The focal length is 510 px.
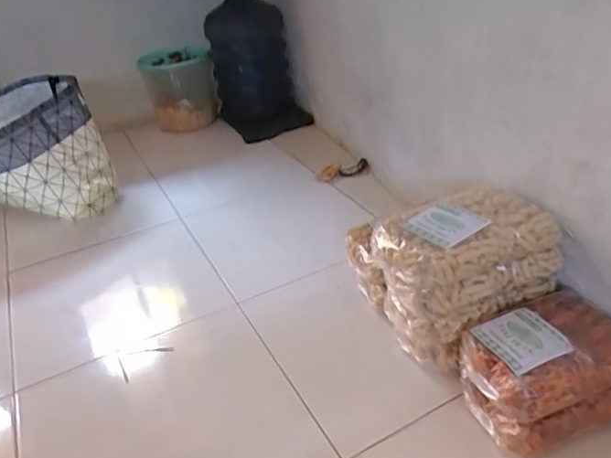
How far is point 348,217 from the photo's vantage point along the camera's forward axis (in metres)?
1.402

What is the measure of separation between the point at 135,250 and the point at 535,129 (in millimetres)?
1013

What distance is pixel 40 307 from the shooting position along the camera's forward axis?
1.137 m

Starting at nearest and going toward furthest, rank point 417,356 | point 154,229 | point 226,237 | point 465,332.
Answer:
point 465,332
point 417,356
point 154,229
point 226,237

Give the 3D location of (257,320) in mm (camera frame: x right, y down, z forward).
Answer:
(-98, 190, 1059)

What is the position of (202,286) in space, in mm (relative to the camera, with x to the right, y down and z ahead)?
(-303, 172, 1527)

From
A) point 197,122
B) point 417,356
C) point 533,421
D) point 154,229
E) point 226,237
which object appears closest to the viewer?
point 533,421

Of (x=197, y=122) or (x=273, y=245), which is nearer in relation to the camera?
(x=273, y=245)

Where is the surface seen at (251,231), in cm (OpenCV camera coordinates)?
(-15.4, 0.8, 147.7)

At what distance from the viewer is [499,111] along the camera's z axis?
0.868m

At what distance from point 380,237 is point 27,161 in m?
0.934

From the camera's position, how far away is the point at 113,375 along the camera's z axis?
90.9 cm

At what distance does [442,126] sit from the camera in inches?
39.87

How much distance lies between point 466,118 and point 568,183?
0.256 metres

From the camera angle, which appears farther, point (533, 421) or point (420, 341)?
point (420, 341)

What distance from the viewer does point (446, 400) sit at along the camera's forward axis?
29.74 inches

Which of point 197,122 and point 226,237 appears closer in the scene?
point 226,237

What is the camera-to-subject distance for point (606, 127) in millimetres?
658

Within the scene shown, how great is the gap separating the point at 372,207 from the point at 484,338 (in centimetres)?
67.5

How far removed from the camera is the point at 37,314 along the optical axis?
1.119m

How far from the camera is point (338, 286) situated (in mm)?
1060

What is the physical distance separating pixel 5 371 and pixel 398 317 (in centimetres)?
134.5

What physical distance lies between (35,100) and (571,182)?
144.7 cm
